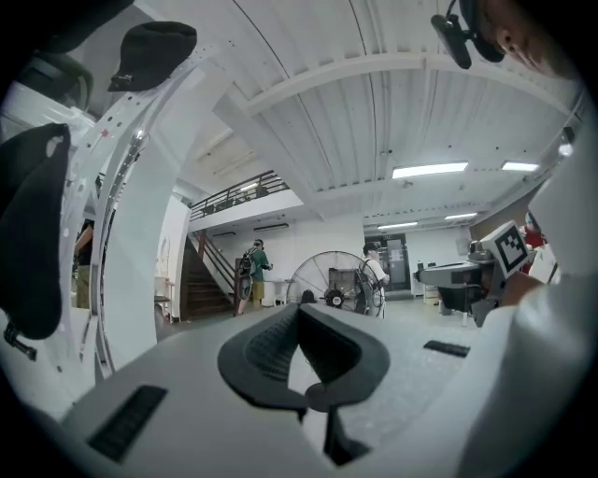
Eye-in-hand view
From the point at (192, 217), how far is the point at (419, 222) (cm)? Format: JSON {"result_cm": 915}
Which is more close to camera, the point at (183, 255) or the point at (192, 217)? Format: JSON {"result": "point at (183, 255)"}
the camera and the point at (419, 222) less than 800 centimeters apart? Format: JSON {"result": true}
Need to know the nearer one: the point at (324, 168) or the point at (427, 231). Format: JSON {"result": "point at (324, 168)"}
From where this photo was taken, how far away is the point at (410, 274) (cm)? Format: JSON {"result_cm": 467}
